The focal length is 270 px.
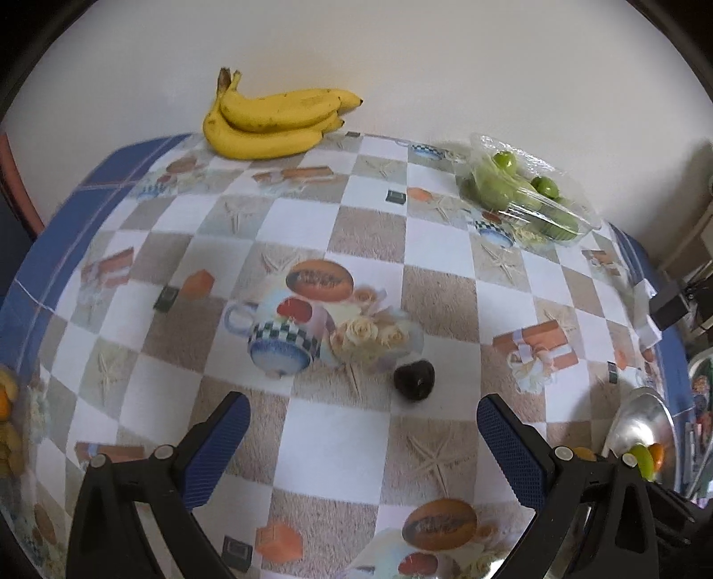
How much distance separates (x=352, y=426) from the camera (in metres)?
0.163

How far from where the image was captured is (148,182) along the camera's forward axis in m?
0.264

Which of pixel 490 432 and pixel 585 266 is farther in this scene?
pixel 585 266

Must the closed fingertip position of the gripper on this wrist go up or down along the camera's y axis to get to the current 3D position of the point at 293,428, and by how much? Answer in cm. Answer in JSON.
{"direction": "down", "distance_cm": 3.8}

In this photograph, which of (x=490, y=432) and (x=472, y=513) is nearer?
(x=490, y=432)

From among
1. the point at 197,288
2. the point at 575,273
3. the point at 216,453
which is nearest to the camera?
the point at 216,453

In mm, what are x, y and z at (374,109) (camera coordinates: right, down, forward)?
(20, -300, 321)

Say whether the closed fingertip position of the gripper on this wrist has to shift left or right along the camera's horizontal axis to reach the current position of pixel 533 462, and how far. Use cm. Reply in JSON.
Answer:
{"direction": "right", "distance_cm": 5.3}

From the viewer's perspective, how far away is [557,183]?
30.3cm

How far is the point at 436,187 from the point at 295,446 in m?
0.303

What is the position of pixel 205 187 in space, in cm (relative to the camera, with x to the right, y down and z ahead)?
(-18.3, -14.8, 25.9)

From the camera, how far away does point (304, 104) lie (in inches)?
10.32

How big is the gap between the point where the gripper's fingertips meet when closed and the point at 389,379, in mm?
55

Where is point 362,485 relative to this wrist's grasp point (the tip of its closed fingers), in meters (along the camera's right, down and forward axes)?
(0.001, 0.071, 0.015)

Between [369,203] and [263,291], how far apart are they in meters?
0.141

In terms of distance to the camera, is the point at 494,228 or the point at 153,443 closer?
the point at 153,443

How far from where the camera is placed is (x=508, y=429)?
81 millimetres

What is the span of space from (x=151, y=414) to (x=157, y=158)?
39.7 cm

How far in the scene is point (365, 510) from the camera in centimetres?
13.7

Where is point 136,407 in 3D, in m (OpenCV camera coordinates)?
(-0.168, 0.070, 0.144)

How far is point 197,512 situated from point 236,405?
11.4 cm

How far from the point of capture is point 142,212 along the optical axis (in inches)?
9.23

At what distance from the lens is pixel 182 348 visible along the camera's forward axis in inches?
6.78

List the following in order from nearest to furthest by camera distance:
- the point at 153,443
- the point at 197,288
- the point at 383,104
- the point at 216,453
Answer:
the point at 216,453 < the point at 153,443 < the point at 197,288 < the point at 383,104

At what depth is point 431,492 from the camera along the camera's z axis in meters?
0.145

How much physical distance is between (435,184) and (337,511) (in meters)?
0.339

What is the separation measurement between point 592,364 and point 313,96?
0.452m
